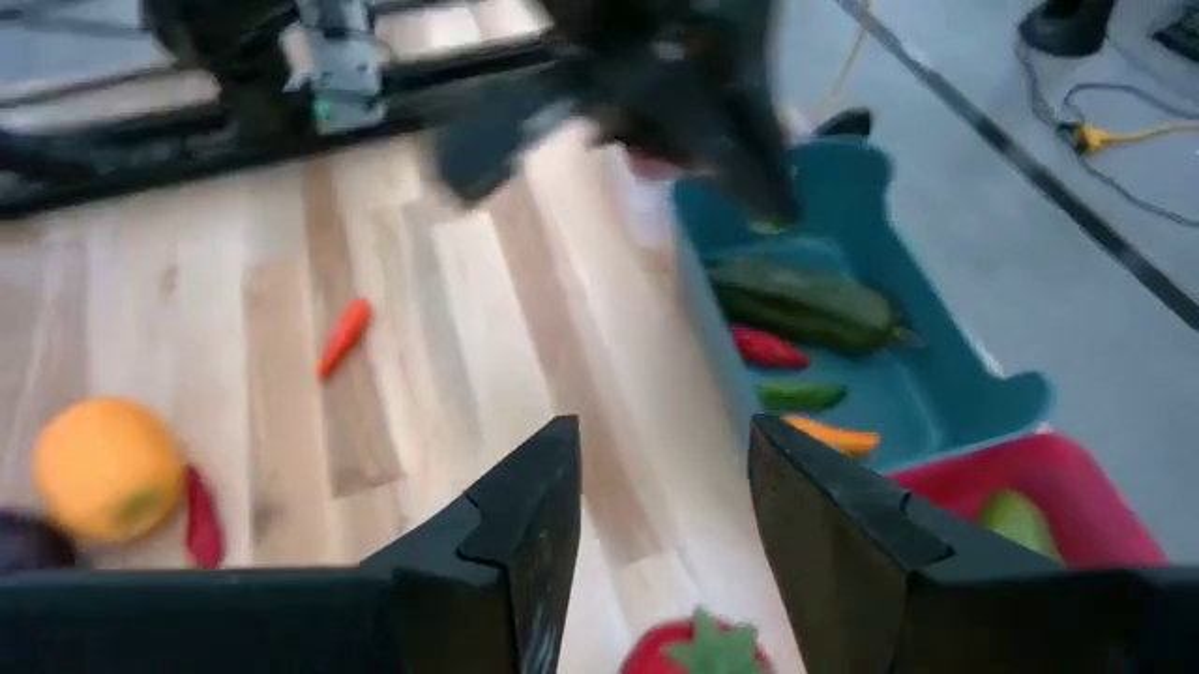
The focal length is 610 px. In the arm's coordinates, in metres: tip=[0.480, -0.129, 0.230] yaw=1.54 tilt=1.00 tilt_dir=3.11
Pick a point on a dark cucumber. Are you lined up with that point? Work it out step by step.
Dark cucumber: at (806, 298)
Spot straight below the gripper: (635, 640)
Offset right in the image: about 0.107 m
Offset up in the image: about 0.189 m
Image right, in the arm's axes = (cos(yaw), sin(yaw)) = (cos(1.54), sin(1.54)) = (0.031, 1.000)
Image up, in the arm's axes = (-sin(yaw), cos(yaw)) = (-1.000, 0.031)
Move = offset right * image right + offset up * image up = 0.107 * (0.031, 1.000) + 0.189 * (-1.000, 0.031) = (-0.186, 0.113) m
Target = tip + move = (0.480, -0.129) + (-0.186, 0.113) = (0.294, -0.016) m
Distance to move = sqrt((-0.186)^2 + 0.113^2) = 0.218 m
Lined up (within 0.02 m)? 0.218 >= 0.02, so no
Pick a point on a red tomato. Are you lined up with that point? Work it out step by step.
Red tomato: at (694, 644)
Spot straight below the gripper: (635, 640)
Offset right in the image: about 0.023 m
Offset up in the image: about -0.003 m
Image right, in the arm's axes = (cos(yaw), sin(yaw)) = (cos(1.54), sin(1.54)) = (0.031, 1.000)
Image up, in the arm's axes = (-sin(yaw), cos(yaw)) = (-1.000, 0.031)
Move = offset right * image right + offset up * image up = 0.023 * (0.031, 1.000) + (-0.003) * (-1.000, 0.031) = (0.004, 0.023) m
Target = tip + move = (0.480, -0.129) + (0.004, 0.023) = (0.484, -0.106) m
Distance to move = sqrt(0.004^2 + 0.023^2) = 0.023 m
Lined up (within 0.02 m)? 0.023 >= 0.02, so no
